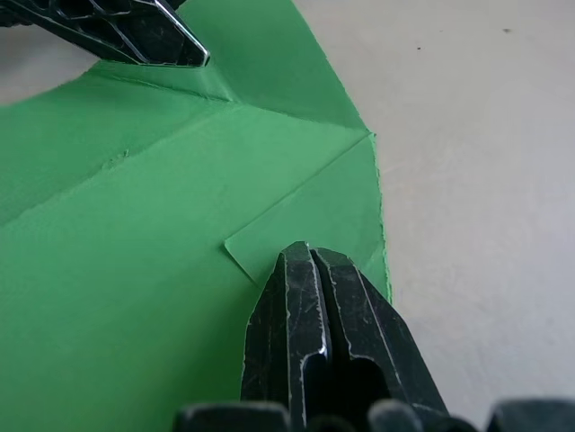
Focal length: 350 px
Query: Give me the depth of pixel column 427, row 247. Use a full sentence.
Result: Pixel column 427, row 247 appears at a camera distance of 11.4 cm.
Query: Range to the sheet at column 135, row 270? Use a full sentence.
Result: The sheet at column 135, row 270 is at a depth of 10.1 cm.
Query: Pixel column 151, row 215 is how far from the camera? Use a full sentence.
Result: Pixel column 151, row 215 appears at a camera distance of 11.2 cm.
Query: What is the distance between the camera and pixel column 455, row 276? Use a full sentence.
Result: Pixel column 455, row 276 lies at roughly 10.9 cm from the camera.
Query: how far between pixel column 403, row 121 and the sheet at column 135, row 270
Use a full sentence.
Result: The sheet at column 135, row 270 lies at a distance from pixel column 403, row 121 of about 11.4 cm.
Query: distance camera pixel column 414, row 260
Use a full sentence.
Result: The camera sees pixel column 414, row 260 at a depth of 11.1 cm.
